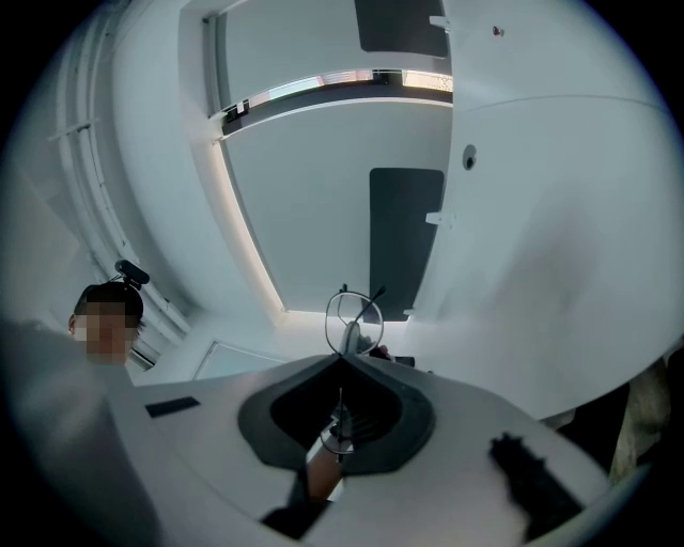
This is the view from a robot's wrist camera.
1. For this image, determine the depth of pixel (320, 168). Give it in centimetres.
Roughly 63.0 cm from the viewpoint.
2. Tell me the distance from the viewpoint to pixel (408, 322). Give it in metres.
It's roughly 0.922 m from the lens.
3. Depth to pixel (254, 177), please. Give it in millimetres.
682 mm from the camera.
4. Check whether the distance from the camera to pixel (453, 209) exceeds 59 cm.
No.
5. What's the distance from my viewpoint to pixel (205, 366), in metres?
It's about 1.063 m away.
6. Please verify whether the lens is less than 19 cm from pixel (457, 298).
No.
